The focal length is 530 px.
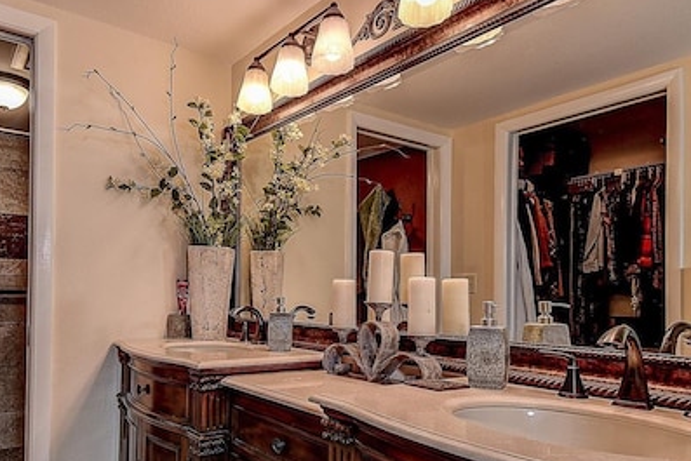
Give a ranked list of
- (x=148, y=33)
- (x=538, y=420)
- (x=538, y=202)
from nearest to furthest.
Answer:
(x=538, y=420), (x=538, y=202), (x=148, y=33)

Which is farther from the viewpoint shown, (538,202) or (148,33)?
(148,33)

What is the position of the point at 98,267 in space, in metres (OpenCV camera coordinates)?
(-1.10, 0.16, 2.25)

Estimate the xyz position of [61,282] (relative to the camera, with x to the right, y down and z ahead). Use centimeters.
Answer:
(-121, 22, 214)

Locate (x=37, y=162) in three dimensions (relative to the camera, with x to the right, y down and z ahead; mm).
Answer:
(-1289, -280, 2147)

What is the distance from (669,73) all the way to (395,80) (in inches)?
33.0

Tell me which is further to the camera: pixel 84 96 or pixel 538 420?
pixel 84 96

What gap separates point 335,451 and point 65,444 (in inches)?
62.4

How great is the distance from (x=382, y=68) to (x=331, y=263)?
729 millimetres

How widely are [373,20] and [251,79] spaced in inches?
26.2

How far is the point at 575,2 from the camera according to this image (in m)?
1.43

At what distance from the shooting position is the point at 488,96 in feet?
5.22

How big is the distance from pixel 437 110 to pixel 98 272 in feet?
5.16

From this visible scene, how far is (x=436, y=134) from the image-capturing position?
1726 millimetres

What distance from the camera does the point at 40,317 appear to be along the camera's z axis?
2072mm

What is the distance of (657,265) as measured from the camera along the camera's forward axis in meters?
1.23

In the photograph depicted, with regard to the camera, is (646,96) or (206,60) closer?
(646,96)

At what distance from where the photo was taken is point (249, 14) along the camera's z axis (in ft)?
7.71

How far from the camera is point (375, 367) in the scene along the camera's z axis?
4.81 ft

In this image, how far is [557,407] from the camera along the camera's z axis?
1.15m

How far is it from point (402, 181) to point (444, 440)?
110 cm

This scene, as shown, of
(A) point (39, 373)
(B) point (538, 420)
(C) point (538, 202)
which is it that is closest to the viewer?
(B) point (538, 420)

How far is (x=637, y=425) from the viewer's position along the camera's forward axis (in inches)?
40.9
